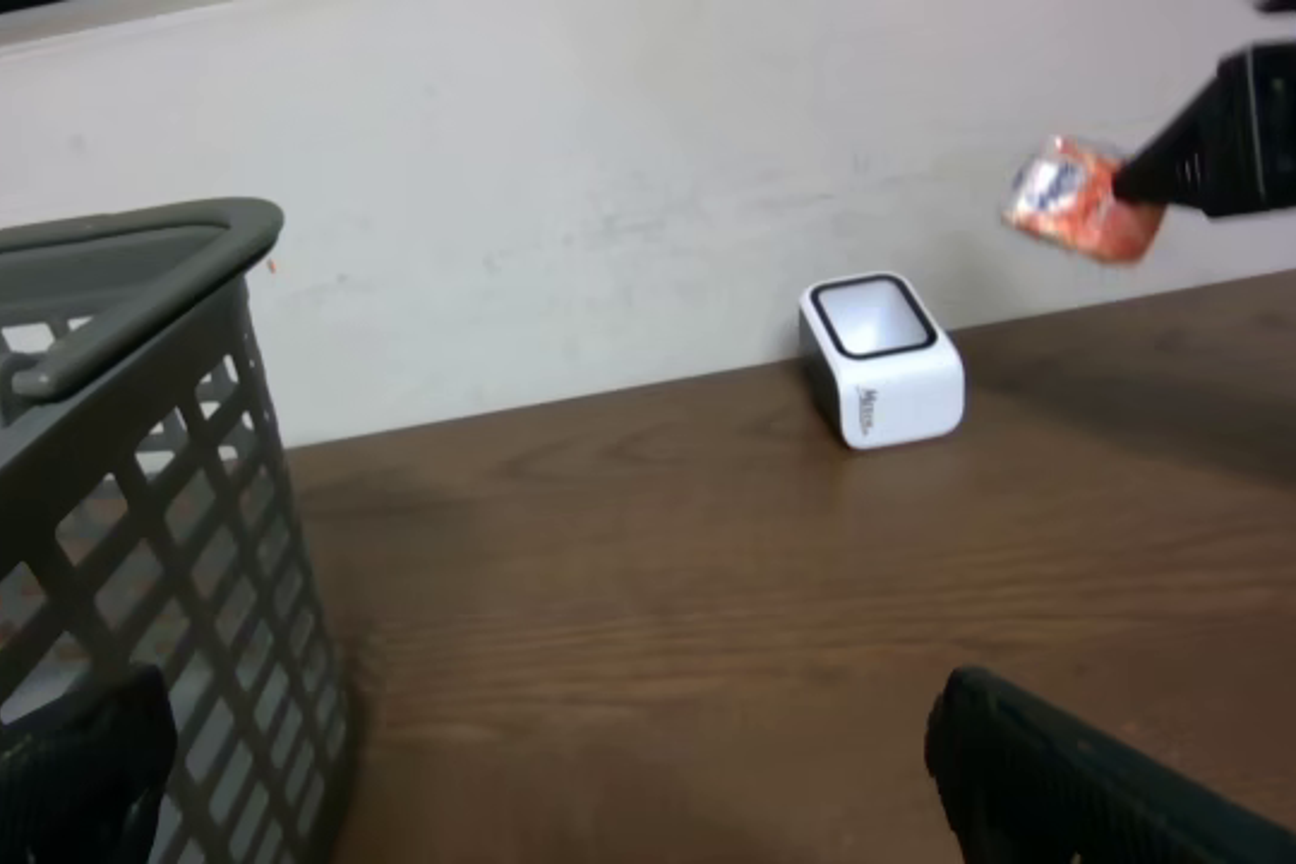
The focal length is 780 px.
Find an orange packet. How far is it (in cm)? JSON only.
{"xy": [1064, 207], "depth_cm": 41.1}
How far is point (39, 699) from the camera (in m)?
0.188
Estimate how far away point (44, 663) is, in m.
0.197
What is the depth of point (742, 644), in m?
0.430
